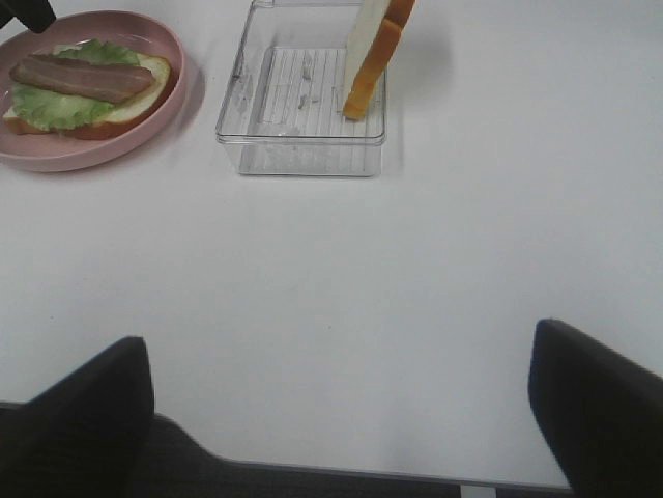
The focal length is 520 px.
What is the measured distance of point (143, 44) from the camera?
0.522 m

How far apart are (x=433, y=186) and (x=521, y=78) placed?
0.499ft

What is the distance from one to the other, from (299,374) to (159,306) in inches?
4.44

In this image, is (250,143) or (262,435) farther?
(250,143)

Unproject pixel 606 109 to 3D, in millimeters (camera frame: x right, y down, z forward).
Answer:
(232, -102, 442)

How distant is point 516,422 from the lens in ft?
0.992

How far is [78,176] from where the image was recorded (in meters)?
0.440

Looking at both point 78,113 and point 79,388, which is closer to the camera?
point 79,388

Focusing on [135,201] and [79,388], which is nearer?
[79,388]

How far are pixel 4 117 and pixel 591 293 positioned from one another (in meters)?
0.487

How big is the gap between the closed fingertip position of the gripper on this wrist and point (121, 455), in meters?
0.047

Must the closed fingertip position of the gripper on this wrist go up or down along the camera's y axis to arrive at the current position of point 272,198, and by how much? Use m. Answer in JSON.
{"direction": "up", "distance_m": 0.057}

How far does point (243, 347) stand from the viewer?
34.1 cm

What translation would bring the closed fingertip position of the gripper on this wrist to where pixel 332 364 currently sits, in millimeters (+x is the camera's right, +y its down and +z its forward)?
(0, 54, 209)

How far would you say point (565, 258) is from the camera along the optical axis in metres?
0.362

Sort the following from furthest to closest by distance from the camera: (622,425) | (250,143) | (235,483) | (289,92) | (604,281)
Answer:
(289,92), (250,143), (604,281), (235,483), (622,425)

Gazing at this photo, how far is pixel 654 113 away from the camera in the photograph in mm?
435

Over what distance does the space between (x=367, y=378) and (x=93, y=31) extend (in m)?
0.446

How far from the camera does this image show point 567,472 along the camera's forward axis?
107 mm

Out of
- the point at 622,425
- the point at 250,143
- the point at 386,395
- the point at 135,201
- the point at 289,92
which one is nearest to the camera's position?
the point at 622,425

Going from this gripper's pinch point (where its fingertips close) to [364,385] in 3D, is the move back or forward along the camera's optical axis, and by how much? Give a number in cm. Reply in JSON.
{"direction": "forward", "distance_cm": 20.1}

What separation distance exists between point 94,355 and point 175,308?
5.8 centimetres

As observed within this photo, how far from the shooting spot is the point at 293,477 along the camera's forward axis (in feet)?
0.966

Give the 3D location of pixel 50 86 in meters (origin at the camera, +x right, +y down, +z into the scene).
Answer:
(-0.242, -0.124, 0.451)

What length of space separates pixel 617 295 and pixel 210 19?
0.468m

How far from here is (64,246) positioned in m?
0.399

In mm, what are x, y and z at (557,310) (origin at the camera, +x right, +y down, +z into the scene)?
(148, 52, 340)
